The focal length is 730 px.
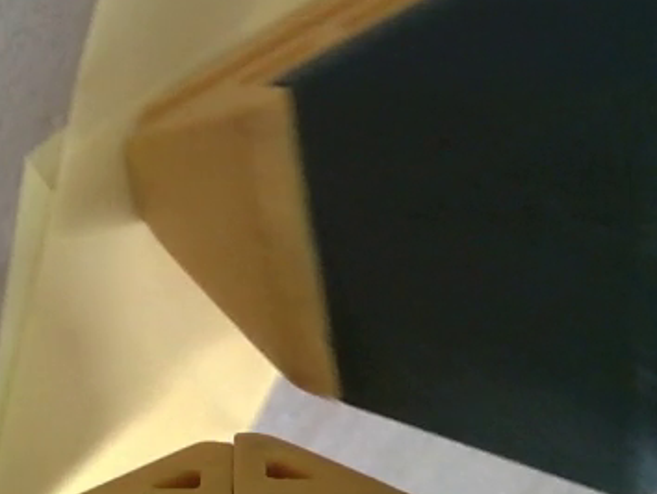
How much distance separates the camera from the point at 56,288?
9.4 cm

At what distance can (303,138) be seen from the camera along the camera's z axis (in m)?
0.066

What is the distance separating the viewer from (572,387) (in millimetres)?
71

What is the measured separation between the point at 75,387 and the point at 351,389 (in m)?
0.043

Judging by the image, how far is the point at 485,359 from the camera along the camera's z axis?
0.072 meters

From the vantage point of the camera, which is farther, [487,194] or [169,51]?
[169,51]

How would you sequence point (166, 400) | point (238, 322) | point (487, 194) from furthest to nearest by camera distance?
point (166, 400) > point (238, 322) > point (487, 194)

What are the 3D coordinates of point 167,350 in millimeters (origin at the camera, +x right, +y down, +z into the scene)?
(-25, 16, 109)

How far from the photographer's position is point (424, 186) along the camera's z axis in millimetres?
65

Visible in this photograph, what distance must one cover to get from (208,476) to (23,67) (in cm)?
5.3

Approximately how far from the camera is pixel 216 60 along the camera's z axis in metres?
0.105

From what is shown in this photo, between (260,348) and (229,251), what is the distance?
1.2 centimetres

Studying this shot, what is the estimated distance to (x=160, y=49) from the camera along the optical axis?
0.098 m

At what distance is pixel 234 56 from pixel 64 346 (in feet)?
0.155

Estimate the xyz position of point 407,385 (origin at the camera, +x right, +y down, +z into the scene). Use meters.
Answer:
(0.008, 0.014, 0.077)

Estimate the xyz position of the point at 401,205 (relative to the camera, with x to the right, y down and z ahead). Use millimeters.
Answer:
(6, -4, 67)

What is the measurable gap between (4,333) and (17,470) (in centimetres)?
2.0

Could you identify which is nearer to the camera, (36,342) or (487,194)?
(487,194)

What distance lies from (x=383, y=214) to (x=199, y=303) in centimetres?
5.3

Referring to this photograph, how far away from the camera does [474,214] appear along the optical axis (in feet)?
0.214

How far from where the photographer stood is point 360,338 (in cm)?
7.5

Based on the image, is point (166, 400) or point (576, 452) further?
point (166, 400)

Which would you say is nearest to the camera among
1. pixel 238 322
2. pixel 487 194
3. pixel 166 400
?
pixel 487 194
